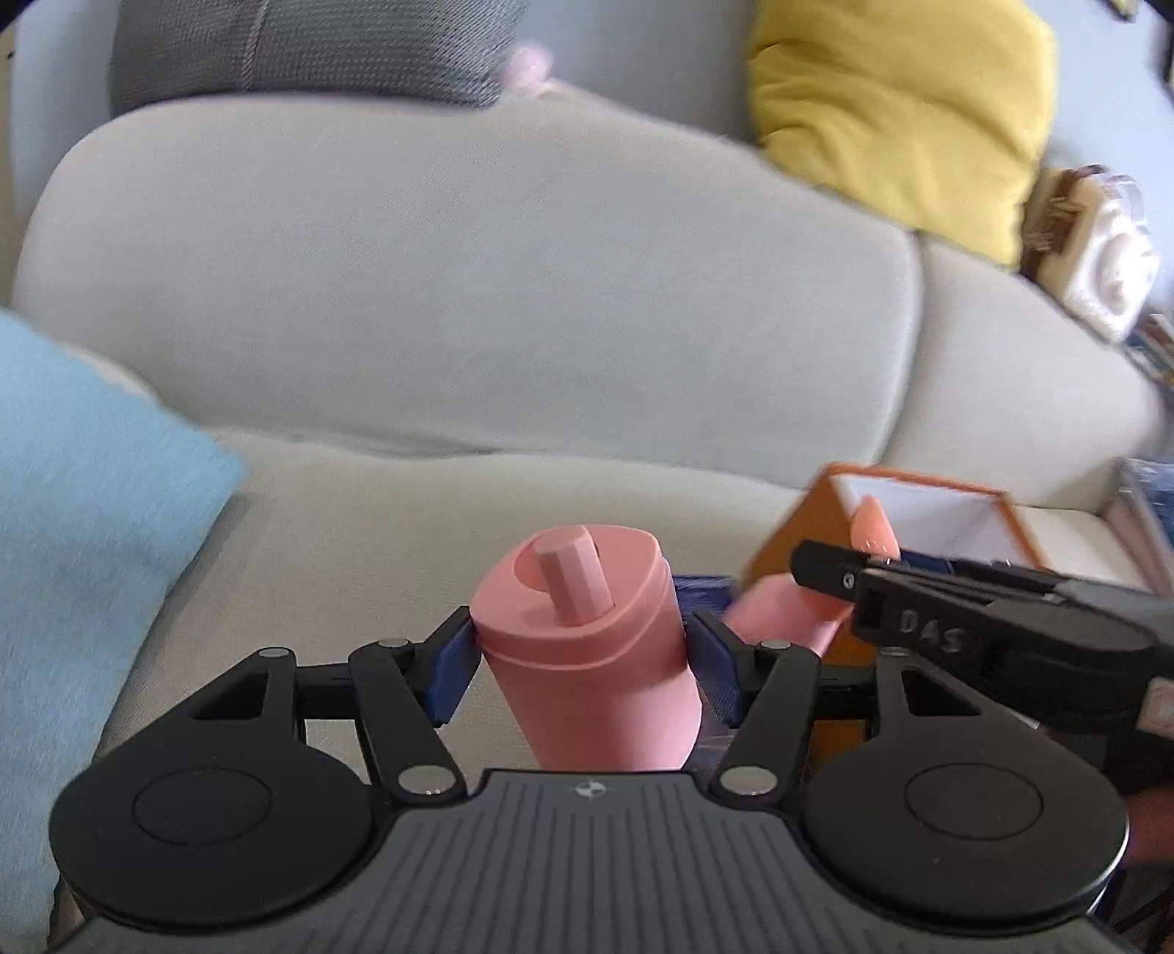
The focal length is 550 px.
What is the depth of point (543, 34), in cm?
41.6
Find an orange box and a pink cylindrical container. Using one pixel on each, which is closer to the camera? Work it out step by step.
Orange box: at (1006, 514), depth ≈ 35.2 cm
Pink cylindrical container: at (587, 646), depth ≈ 11.8 cm
Comparison: 11.8 < 35.2
Closer: pink cylindrical container
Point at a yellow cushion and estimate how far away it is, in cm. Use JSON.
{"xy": [894, 110], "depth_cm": 39.9}
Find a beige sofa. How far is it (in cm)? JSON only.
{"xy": [478, 293], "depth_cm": 39.5}
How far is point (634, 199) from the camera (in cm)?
39.2
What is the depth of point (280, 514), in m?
0.33
